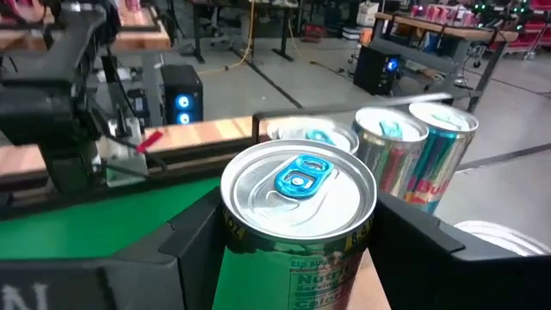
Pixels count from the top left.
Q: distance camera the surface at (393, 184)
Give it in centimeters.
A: 19.7 cm
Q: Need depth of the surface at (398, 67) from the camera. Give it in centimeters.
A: 290.0 cm
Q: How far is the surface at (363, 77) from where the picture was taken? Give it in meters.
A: 3.115 m
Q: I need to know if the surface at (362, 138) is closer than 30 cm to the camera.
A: yes
